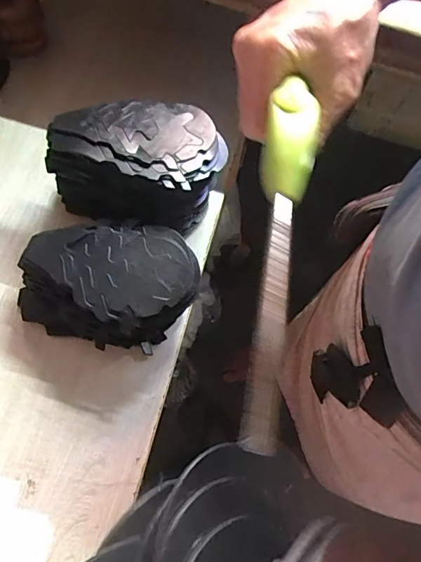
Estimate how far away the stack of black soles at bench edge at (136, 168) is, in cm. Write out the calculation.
Edge pixels: (45, 160), (228, 160)
Real size ≈ 22.9 cm
Size in pixels = 228 - 45 = 183 px
Focal length ≈ 430 px
Depth = focal length · real size / size in pixels = 430 · 22.9 / 183 = 53.8 cm
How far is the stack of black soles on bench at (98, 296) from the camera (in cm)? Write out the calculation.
Edge pixels: (19, 291), (198, 291)
Real size ≈ 20.8 cm
Size in pixels = 198 - 19 = 179 px
Depth = focal length · real size / size in pixels = 430 · 20.8 / 179 = 50.0 cm
